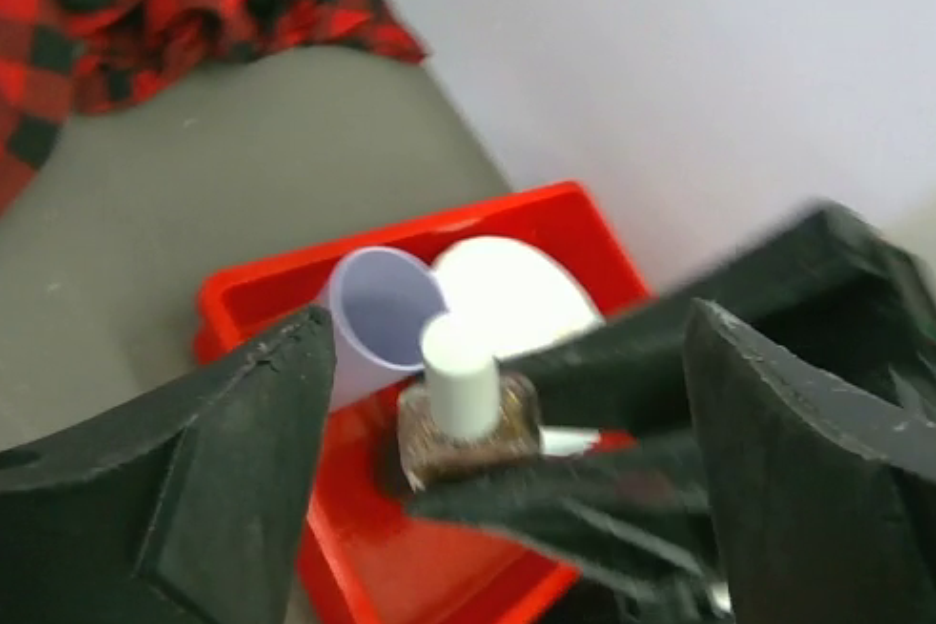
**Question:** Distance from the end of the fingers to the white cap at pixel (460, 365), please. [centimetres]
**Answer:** ~1.4 centimetres

